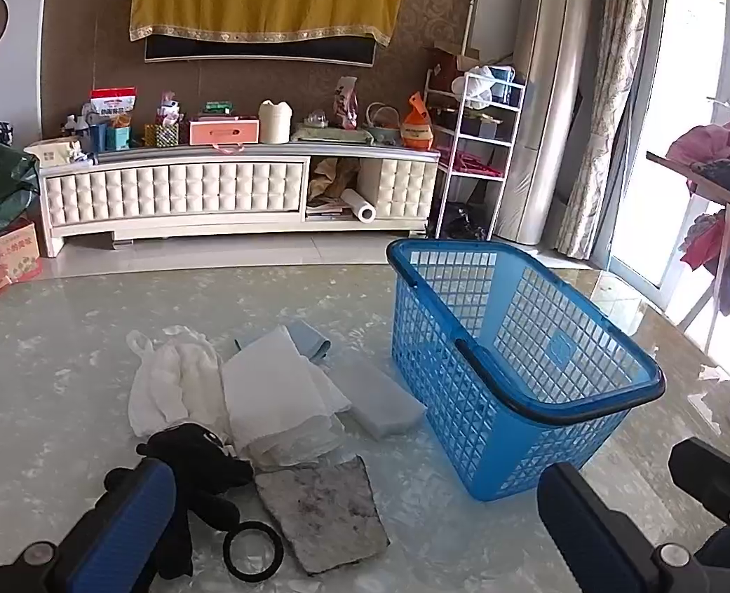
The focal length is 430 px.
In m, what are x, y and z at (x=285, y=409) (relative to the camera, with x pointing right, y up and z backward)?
(-0.065, -0.091, -0.338)

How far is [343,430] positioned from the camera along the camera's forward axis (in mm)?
370

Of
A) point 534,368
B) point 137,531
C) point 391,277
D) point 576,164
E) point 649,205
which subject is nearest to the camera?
point 137,531

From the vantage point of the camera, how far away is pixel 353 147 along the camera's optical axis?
5.496 ft

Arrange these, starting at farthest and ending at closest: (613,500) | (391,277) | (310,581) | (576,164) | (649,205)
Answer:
(576,164) → (649,205) → (391,277) → (613,500) → (310,581)

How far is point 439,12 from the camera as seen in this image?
5.757 ft

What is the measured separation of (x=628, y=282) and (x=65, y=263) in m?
2.611

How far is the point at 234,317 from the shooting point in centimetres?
51.3

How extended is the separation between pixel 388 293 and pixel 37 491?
50.5 cm

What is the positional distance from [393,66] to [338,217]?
79.4 cm

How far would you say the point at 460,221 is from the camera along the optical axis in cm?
203.1

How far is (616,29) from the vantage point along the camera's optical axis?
4.972 ft

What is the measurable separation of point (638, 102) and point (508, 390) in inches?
87.81

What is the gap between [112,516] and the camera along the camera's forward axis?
0.069m

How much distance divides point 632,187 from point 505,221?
737mm

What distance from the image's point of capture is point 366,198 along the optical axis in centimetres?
197.1

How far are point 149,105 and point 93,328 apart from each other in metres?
1.566

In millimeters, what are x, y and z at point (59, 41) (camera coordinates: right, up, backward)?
(-1311, 1169, -1279)

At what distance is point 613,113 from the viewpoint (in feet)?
5.624

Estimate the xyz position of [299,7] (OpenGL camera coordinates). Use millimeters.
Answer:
(-265, 1259, -1538)

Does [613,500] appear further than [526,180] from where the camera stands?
No

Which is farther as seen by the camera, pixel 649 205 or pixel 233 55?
pixel 649 205

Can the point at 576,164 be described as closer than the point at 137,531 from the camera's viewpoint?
No
